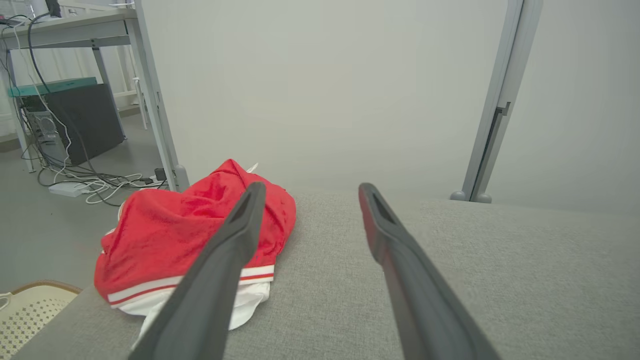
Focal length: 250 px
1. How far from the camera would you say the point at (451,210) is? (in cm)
41.3 cm.
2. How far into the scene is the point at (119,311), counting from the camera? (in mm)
251 mm.
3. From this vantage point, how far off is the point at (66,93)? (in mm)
1420 mm.
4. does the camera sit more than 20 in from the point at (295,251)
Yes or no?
No.
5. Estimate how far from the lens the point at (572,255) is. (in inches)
11.9 in.
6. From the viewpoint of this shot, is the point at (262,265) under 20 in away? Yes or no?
Yes.
